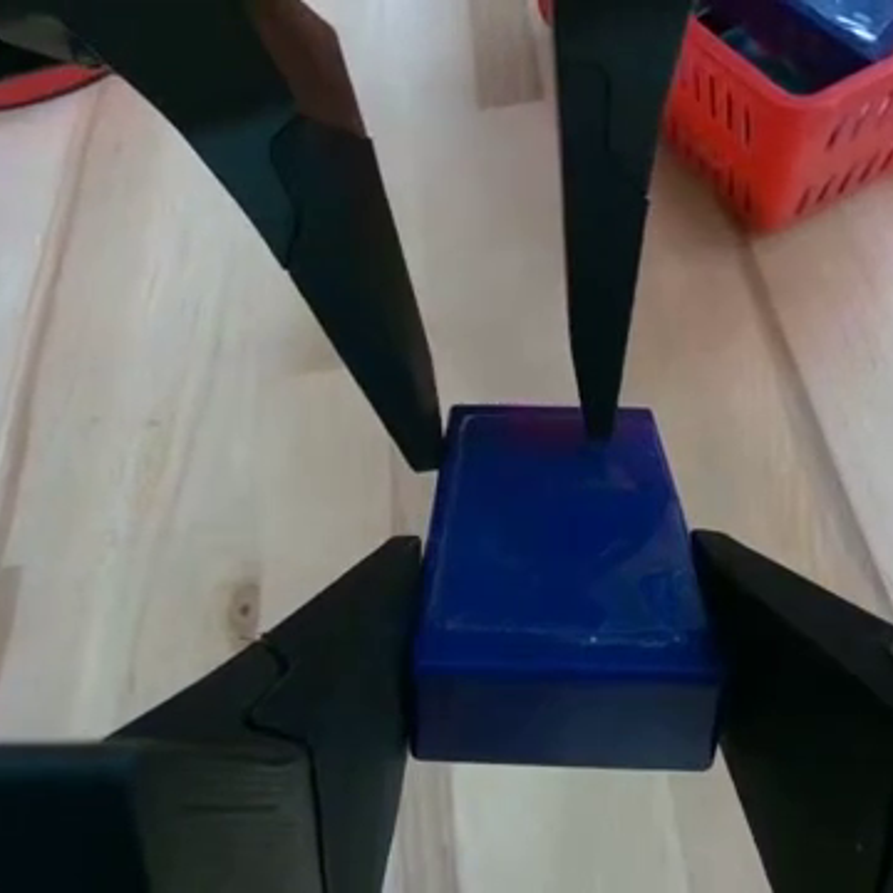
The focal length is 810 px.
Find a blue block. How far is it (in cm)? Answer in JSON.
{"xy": [566, 661], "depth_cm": 8.5}
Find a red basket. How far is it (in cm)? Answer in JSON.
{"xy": [787, 150], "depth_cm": 19.3}
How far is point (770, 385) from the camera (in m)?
0.203
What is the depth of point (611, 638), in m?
0.087
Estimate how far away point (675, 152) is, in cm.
24.6
